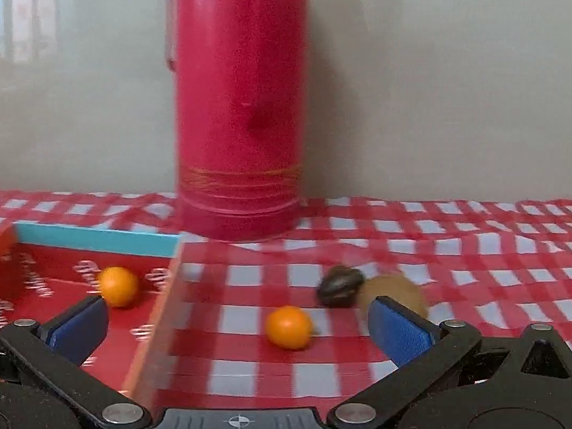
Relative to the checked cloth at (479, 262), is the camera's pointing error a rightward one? no
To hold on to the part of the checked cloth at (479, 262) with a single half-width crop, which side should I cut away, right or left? left
